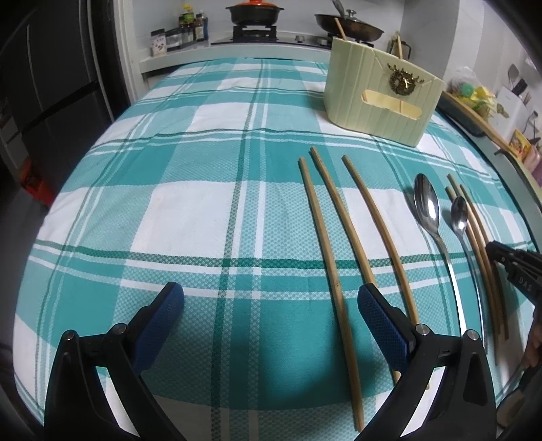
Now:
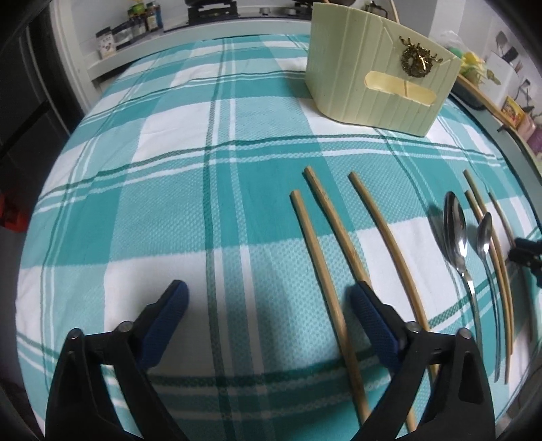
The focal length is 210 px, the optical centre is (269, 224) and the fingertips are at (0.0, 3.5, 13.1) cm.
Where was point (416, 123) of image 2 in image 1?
[405, 134]
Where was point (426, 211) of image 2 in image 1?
[403, 189]
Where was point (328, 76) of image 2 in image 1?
[336, 93]
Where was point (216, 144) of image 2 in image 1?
[251, 128]
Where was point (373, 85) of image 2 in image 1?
[368, 101]
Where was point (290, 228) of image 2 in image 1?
[295, 177]
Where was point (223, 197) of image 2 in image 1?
[253, 155]
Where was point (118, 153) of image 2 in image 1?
[174, 124]
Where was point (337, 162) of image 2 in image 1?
[335, 149]
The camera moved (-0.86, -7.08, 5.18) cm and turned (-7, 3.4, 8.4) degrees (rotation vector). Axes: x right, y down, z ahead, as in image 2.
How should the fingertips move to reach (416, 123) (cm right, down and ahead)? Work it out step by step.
In image 1: (405, 134)
Lens distortion: too large to triangulate
Depth: about 17.9 cm
Right of the camera: about 17.2 cm
Down from the camera: about -11.7 cm
Offset = (right, down, depth) - fingertips = (17.2, -11.7, 17.9) - (0.0, 3.5, 13.1) = (17.2, -15.2, 4.8) cm
Is that point where the fingertips would close? no
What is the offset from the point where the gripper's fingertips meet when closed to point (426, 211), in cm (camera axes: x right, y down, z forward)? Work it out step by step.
In image 1: (403, 189)
Lens distortion: too large to triangulate
Depth: about 14.1 cm
Right of the camera: about 13.4 cm
Down from the camera: about -1.1 cm
Offset = (right, down, depth) - fingertips = (13.4, -1.1, 14.1) - (0.0, 3.5, 13.1) = (13.4, -4.6, 1.0) cm
Is that point where the fingertips would close? no
